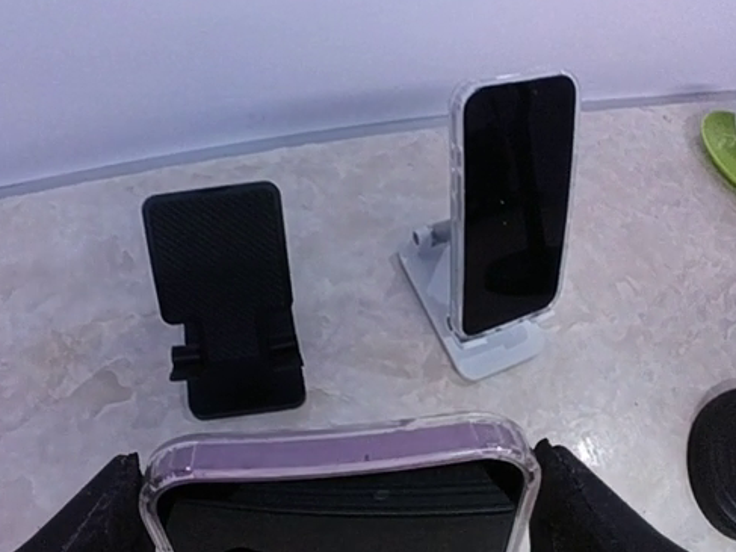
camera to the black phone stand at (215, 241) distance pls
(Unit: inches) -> Approx. 10.0 inches.
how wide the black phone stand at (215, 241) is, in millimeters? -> Approx. 67 millimeters.
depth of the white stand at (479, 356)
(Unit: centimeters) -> Approx. 32.0 centimeters.
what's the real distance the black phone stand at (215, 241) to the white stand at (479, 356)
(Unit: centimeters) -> Approx. 17.9 centimeters.
